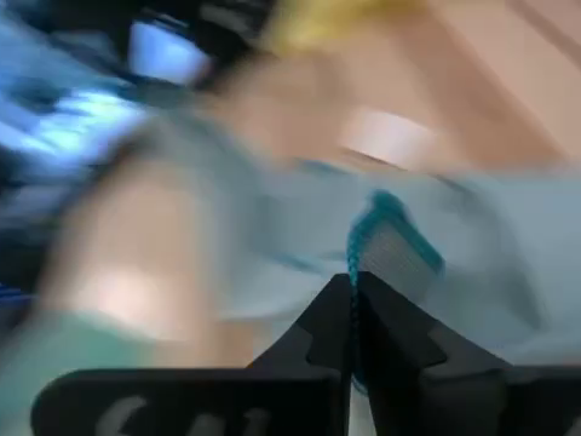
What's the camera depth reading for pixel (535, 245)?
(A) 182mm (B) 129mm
A
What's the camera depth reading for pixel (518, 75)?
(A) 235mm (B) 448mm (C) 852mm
A
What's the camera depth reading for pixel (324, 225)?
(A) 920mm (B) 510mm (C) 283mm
C
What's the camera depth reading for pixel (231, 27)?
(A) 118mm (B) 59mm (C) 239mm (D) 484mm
D
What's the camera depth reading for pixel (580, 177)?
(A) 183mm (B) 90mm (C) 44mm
A
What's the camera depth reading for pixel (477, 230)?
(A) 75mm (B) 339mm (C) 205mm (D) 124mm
C
